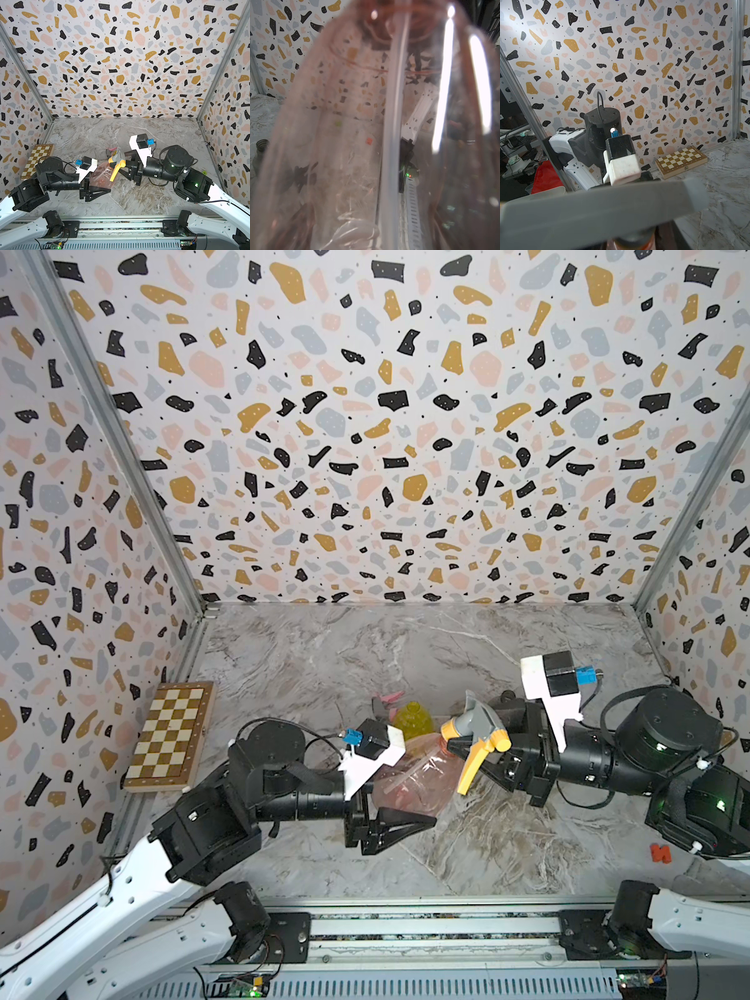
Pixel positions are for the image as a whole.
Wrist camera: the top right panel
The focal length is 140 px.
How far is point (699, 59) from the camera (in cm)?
69.7
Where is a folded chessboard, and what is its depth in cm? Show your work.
Position in the image: (682, 161)
Endpoints: (659, 170), (702, 152)
Size in pixels = sqrt((702 - 659)^2 + (170 - 152)^2) = 47 px
True size ≈ 24.5 cm
Depth = focal length * true size / size in pixels = 140 * 24.5 / 47 = 73.0 cm
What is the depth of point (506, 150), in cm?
70.0
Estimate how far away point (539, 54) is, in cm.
58.0
